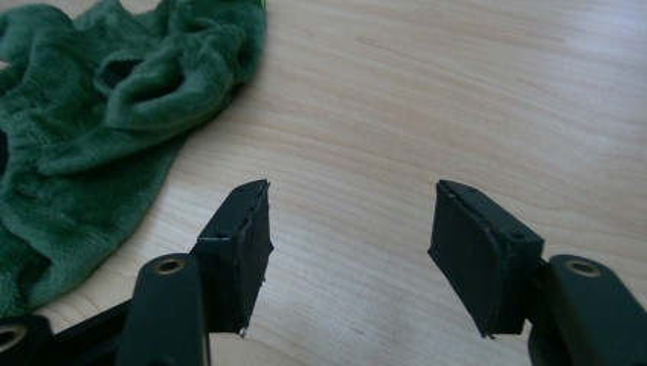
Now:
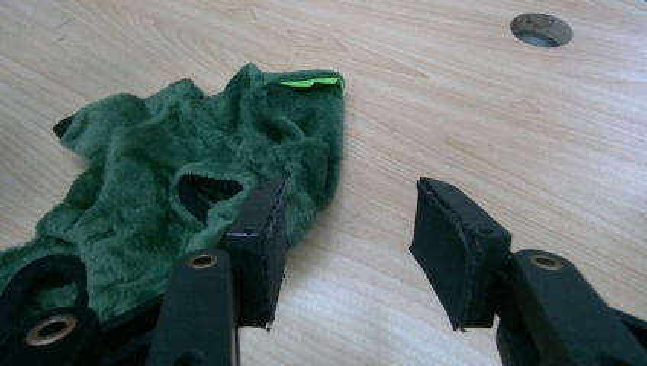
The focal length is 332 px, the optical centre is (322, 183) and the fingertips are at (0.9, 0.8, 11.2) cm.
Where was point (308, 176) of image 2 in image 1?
[221, 44]
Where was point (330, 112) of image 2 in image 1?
[249, 15]
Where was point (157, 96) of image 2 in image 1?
[85, 15]
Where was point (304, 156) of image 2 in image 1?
[219, 36]
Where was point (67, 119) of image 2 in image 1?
out of view
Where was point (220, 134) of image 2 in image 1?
[145, 38]
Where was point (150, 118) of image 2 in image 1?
[76, 29]
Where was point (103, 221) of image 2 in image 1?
[24, 99]
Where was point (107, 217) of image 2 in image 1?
[29, 96]
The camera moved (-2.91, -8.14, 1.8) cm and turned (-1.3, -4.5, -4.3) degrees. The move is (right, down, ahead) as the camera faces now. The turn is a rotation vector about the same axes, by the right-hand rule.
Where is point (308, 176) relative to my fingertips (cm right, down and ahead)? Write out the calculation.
Same point in image 1: (221, 44)
Lens distortion: small
Corrected for the turn = (221, 44) rotated by (1.3, 4.5, 4.3) degrees = (259, 32)
Disparity in y = 32 − 176 = -144 px
Pixels from centre = 32 − 183 = -151 px
Depth = (focal length × move down − pixels from centre × move ahead) ÷ disparity = (332 × (-8.14) − (-151) × 1.8) ÷ (-144) = (-2702.48 − (-271.8)) ÷ (-144) = -2430.68 ÷ (-144) = 16.9 cm
Right of the camera = (x − centre x) × depth ÷ focal length = (308 − 322) × 16.9 ÷ 332 = -0.7 cm
Down from the camera = (y − centre y) × depth ÷ focal length = (176 − 183) × 16.9 ÷ 332 = -0.4 cm
From the fingertips = (right, down, depth) − fingertips = (-0.7, -0.4, 16.9) − (0.9, 0.8, 11.2) = (-1.6, -1.2, 5.7) cm
If I closed now, would that point be between the fingertips? no
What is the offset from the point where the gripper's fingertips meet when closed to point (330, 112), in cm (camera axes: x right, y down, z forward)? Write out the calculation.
Same point in image 1: (249, 15)
Lens distortion: small
Corrected for the turn = (249, 15) rotated by (1.3, 4.5, 4.3) degrees = (288, 4)
Disparity in y = 4 − 112 = -108 px
Pixels from centre = 4 − 183 = -179 px
Depth = (focal length × move down − pixels from centre × move ahead) ÷ disparity = (332 × (-8.14) − (-179) × 1.8) ÷ (-108) = (-2702.48 − (-322.2)) ÷ (-108) = -2380.28 ÷ (-108) = 22.0 cm
Right of the camera = (x − centre x) × depth ÷ focal length = (330 − 322) × 22.0 ÷ 332 = 0.5 cm
Down from the camera = (y − centre y) × depth ÷ focal length = (112 − 183) × 22.0 ÷ 332 = -4.7 cm
From the fingertips = (right, down, depth) − fingertips = (0.5, -4.7, 22.0) − (0.9, 0.8, 11.2) = (-0.4, -5.5, 10.8) cm
If I closed now, would that point be between the fingertips? no
